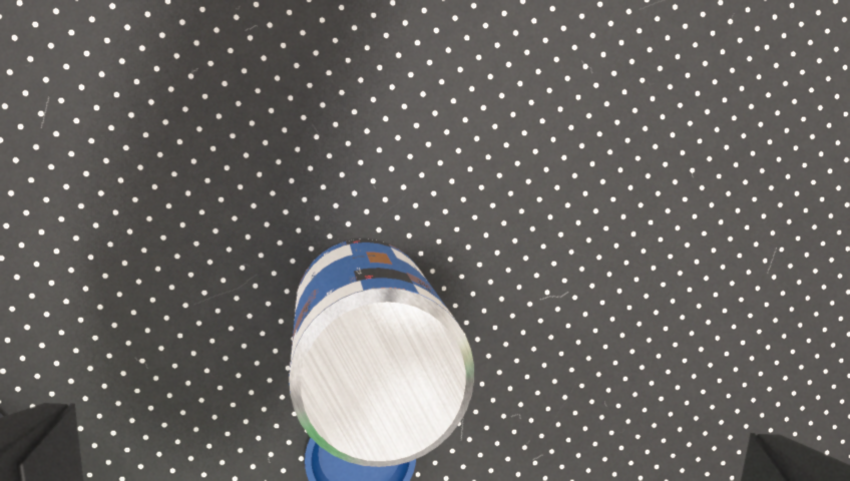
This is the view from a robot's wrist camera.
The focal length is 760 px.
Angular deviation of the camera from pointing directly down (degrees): 12
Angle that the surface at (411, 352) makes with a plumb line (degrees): 90
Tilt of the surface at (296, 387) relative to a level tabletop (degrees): 44
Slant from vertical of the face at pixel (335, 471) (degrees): 90
